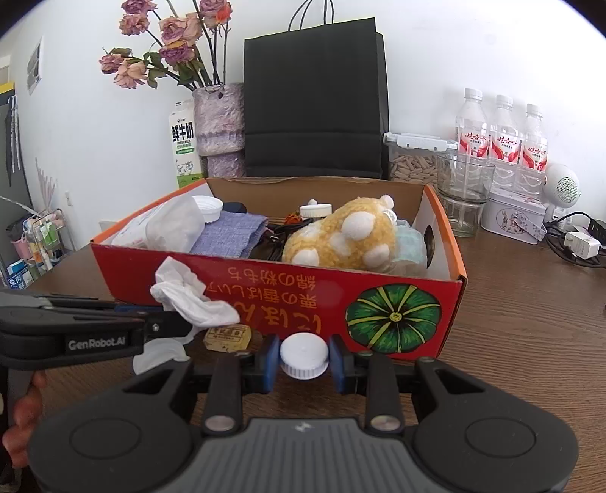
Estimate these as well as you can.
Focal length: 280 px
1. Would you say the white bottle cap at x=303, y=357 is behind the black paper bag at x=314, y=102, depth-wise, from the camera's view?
No.
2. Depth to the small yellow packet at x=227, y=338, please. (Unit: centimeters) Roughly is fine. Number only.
20
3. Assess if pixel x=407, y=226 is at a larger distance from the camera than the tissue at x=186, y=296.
Yes.
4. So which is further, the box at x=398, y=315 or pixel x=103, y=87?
pixel x=103, y=87
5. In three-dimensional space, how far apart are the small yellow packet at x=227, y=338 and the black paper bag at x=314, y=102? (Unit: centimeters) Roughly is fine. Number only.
40
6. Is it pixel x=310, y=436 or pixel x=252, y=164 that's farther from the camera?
pixel x=252, y=164
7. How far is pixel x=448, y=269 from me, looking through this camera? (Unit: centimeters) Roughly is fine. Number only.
17
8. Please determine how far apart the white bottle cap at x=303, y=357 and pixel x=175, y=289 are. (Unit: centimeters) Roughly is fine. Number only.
11
